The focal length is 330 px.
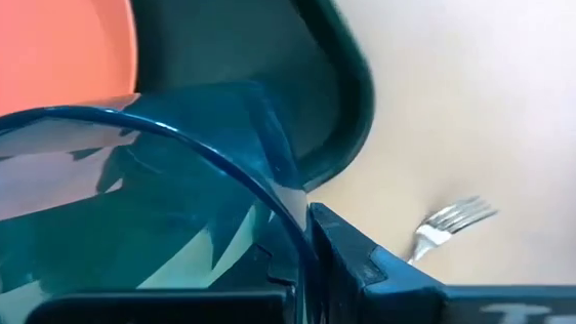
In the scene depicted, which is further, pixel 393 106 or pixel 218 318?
pixel 393 106

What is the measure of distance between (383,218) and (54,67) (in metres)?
0.316

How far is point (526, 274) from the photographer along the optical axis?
0.994 ft

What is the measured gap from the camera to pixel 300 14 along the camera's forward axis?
0.265 m

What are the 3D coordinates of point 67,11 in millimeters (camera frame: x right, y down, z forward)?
(-181, -123, 267)

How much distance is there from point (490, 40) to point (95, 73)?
33.0cm

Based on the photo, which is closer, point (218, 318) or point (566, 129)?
point (218, 318)

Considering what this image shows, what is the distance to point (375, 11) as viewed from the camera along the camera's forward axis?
0.290 meters

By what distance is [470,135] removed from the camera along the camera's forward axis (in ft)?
0.964

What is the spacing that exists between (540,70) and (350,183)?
0.184 meters

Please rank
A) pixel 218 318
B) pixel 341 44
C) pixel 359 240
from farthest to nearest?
pixel 341 44 > pixel 359 240 > pixel 218 318

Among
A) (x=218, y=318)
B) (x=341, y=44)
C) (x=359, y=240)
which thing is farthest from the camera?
(x=341, y=44)

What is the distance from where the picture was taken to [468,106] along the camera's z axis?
291 mm

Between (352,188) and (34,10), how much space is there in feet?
1.021

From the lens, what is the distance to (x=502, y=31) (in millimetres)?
281

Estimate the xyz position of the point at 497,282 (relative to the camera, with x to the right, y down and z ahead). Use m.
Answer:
(0.192, 0.110, 0.306)

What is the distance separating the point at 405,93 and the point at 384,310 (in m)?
0.272

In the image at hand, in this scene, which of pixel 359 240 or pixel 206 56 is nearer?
pixel 359 240

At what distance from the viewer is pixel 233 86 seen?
0.279 meters

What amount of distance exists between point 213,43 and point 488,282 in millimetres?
325

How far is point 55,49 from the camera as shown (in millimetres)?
272

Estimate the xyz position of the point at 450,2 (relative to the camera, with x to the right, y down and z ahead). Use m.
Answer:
(0.137, -0.134, 0.283)

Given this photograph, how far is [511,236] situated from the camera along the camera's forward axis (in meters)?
0.300
